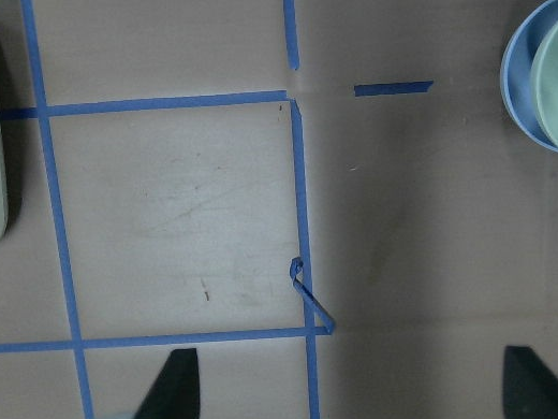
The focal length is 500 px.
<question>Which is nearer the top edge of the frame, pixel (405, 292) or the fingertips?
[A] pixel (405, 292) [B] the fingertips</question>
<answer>[A]</answer>
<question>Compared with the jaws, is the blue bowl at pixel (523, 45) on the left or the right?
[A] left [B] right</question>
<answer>[B]</answer>
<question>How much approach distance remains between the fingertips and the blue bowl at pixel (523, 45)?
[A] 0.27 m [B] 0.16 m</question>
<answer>[A]</answer>
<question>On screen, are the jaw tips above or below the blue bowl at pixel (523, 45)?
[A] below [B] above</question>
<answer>[A]</answer>
